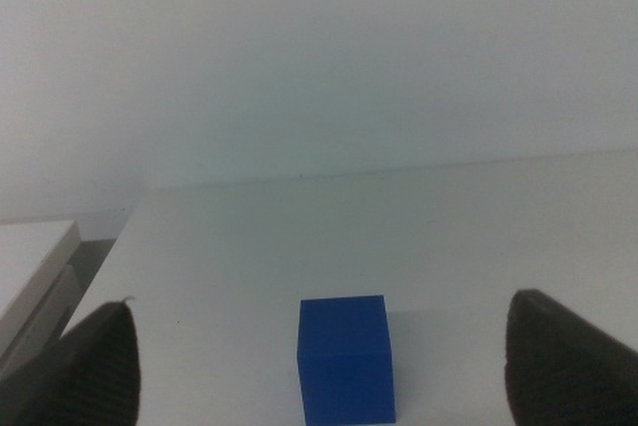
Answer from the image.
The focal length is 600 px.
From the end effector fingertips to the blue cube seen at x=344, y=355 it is 0.20 metres.
